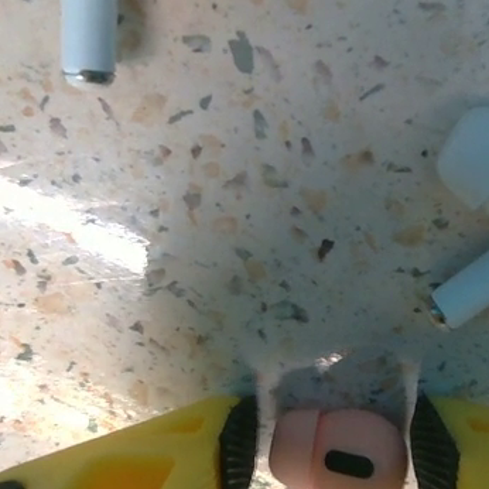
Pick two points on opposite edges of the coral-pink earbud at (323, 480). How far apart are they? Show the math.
Physical size ≈ 1.9 cm
Edge pixels: (280, 480), (403, 480)
Apparent size = 403 - 280 = 123 px
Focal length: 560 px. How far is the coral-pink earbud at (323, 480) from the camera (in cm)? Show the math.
Distance from the camera = focal length · physical size / apparent size = 560 · 1.9 / 123 = 8.7 cm
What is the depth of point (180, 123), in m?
0.075
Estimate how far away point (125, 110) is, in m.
0.074
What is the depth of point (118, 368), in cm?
9.0
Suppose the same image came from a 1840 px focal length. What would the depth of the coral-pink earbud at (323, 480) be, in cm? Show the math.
Distance from the camera = focal length · physical size / apparent size = 1840 · 1.9 / 123 = 28.4 cm
